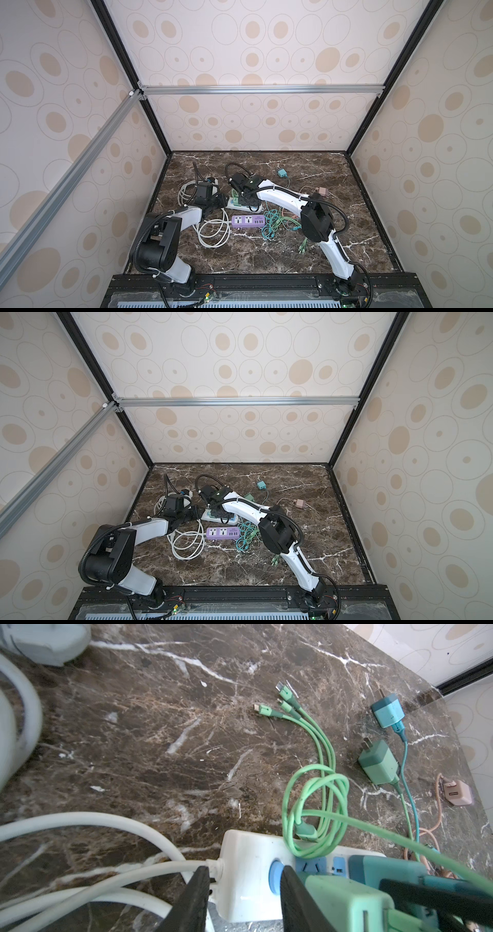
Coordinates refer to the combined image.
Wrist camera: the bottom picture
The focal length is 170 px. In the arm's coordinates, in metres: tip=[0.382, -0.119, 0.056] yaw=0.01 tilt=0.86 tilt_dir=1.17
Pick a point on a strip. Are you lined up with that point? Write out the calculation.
Strip: pixel (248, 885)
Spot straight below the gripper: (229, 871)
Gap right in the picture: about 0.012 m
Gap up in the picture: about -0.008 m
Picture right, in the arm's axes = (cos(yaw), sin(yaw)) = (cos(0.01), sin(0.01)) = (1.000, 0.010)
Picture up, in the arm's axes = (-sin(yaw), cos(yaw)) = (-0.010, 1.000)
Move = gap right * picture right + gap up * picture up = 0.012 * (1.000, 0.010) + (-0.008) * (-0.010, 1.000) = (0.012, -0.008) m
Target = tip + move = (0.382, -0.119) + (0.012, -0.008) = (0.394, -0.127) m
Length of the move = sqrt(0.012^2 + (-0.008)^2) = 0.014 m
Lined up (within 0.02 m)? 0.014 < 0.02, so yes
